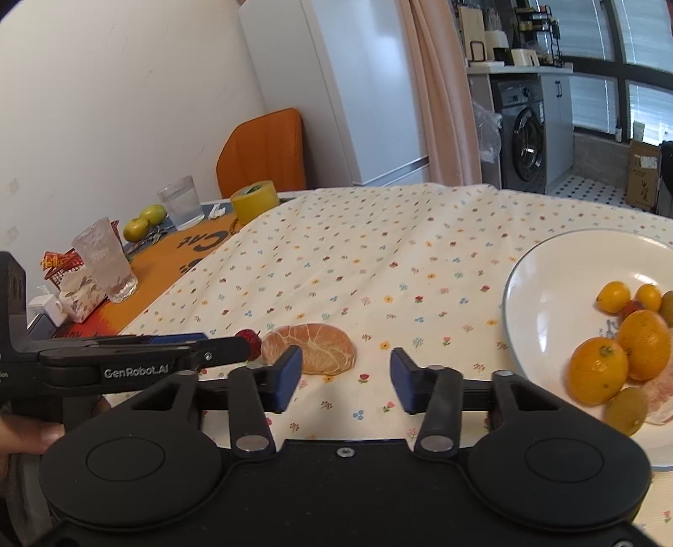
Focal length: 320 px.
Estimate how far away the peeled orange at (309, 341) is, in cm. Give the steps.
True size ≈ 3.7 cm
Endpoints: (307, 374), (311, 323)
Apparent size = √((311 − 307)² + (374 − 323)²) = 51 px
Distance = focal length × true size ÷ apparent size = 320 × 3.7 ÷ 51 = 23.2 cm
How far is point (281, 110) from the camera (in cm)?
103.1
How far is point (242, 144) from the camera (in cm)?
113.9
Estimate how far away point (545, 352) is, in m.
0.166
